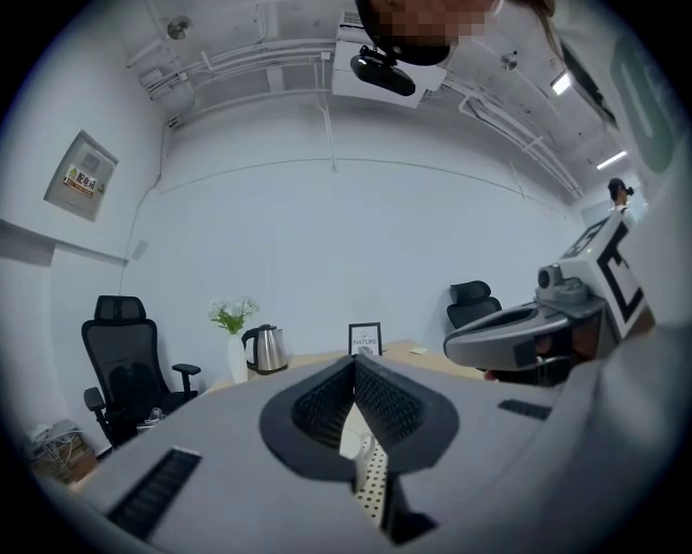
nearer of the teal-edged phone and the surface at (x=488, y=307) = Not found
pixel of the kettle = (x=264, y=347)
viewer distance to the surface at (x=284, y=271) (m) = 0.98
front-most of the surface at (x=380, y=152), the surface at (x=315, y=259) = surface at (x=315, y=259)
